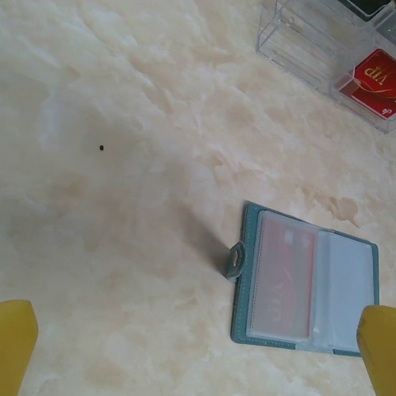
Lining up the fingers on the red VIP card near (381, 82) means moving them 7.6 inches right and 1.4 inches up.
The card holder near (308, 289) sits 7.5 inches from the gripper's fingertips.
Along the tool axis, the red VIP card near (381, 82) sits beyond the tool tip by 11.5 inches.
